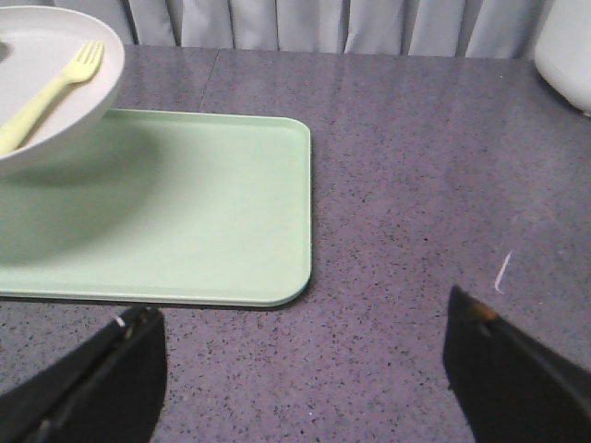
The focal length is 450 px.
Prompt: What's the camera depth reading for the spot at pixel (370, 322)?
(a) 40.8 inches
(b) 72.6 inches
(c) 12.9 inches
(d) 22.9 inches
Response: (c) 12.9 inches

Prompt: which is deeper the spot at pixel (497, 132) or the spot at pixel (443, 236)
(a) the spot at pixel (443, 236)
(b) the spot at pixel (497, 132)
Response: (b) the spot at pixel (497, 132)

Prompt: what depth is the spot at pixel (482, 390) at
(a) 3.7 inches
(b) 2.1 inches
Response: (a) 3.7 inches

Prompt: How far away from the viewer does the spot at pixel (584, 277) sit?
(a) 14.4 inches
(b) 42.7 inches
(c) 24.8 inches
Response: (a) 14.4 inches

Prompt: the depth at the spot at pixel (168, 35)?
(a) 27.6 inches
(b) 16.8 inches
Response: (a) 27.6 inches

